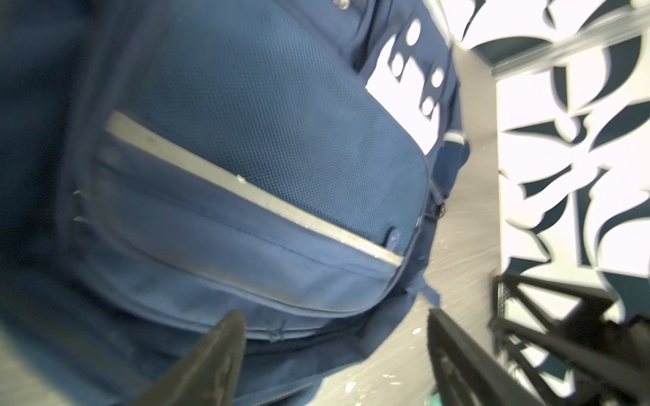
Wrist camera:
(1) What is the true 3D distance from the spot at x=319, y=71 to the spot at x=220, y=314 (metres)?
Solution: 0.152
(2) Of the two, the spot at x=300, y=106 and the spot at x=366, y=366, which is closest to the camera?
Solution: spot at x=300, y=106
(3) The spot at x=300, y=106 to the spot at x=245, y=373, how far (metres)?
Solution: 0.160
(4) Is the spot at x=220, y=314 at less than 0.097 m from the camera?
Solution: nope
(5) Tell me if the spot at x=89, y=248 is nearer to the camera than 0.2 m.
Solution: yep
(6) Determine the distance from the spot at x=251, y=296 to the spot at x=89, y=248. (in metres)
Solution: 0.081
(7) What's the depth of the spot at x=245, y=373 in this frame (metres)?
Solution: 0.141
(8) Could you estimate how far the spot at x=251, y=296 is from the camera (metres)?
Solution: 0.138
